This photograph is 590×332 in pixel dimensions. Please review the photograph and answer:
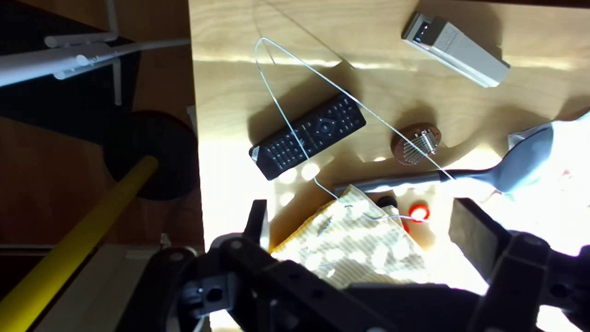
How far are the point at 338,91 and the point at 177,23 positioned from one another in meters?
0.875

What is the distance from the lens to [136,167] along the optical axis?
1205mm

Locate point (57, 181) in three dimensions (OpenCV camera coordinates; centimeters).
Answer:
(-96.0, 5.1, 135.5)

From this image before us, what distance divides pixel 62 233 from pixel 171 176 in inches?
23.09

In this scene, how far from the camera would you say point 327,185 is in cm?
51.7

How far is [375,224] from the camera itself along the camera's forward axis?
509mm

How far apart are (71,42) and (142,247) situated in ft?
3.338

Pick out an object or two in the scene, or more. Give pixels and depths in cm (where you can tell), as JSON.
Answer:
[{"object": "stapler", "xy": [461, 50], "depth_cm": 39.0}, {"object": "striped cloth", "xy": [364, 244], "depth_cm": 52.0}, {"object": "thumb piano", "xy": [408, 152], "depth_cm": 47.4}, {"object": "hanger", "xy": [360, 103]}, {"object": "remote", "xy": [318, 133], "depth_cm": 45.7}, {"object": "dark spoon", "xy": [511, 168], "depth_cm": 46.5}]

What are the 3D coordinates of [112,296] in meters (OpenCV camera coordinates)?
(-0.685, 0.473, 1.253)

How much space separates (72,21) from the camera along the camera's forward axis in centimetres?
109.9

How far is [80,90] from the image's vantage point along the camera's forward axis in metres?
1.194

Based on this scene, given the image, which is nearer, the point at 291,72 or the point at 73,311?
the point at 291,72

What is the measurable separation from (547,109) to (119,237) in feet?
5.066

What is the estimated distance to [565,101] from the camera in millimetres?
473

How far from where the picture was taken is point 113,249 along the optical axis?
1465mm

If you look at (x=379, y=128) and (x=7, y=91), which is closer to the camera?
(x=379, y=128)

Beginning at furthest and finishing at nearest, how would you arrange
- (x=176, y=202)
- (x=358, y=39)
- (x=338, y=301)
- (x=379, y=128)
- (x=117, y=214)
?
(x=176, y=202)
(x=117, y=214)
(x=379, y=128)
(x=358, y=39)
(x=338, y=301)

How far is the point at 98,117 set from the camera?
1239 millimetres
